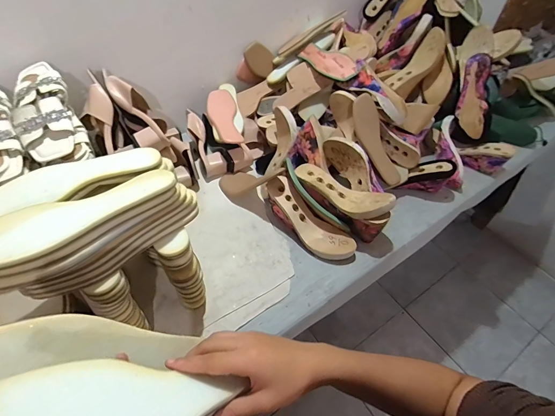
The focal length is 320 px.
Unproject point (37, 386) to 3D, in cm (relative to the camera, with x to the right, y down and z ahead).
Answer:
(-16.3, 12.2, 22.0)

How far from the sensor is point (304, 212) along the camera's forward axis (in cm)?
75.6

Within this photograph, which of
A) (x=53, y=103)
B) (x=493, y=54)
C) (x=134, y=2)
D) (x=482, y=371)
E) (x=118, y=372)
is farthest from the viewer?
(x=482, y=371)

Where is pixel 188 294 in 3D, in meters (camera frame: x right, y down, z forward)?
(-0.164, 0.159, 0.592)

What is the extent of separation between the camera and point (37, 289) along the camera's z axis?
387 millimetres

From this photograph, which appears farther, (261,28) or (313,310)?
(261,28)

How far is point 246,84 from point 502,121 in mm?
754

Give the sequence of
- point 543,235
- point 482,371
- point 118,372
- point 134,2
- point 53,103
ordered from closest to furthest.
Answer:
point 118,372 < point 53,103 < point 134,2 < point 482,371 < point 543,235

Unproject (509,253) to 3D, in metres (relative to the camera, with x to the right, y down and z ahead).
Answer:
(1.091, 0.216, 1.517)

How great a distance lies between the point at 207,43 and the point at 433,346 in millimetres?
1361

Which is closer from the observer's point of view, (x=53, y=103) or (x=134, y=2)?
(x=53, y=103)

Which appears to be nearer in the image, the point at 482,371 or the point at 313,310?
the point at 313,310

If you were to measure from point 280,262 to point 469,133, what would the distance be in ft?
2.108

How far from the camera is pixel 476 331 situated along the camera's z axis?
4.337 feet

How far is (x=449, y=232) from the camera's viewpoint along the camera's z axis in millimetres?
1575

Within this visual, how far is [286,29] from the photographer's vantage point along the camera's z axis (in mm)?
1009

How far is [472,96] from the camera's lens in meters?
0.859

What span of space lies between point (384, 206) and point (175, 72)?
672 mm

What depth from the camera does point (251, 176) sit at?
0.874m

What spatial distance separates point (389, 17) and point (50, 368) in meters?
1.185

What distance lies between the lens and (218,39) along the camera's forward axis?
2.982ft

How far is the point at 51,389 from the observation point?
224 mm

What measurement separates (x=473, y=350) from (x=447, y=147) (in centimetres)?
90.4
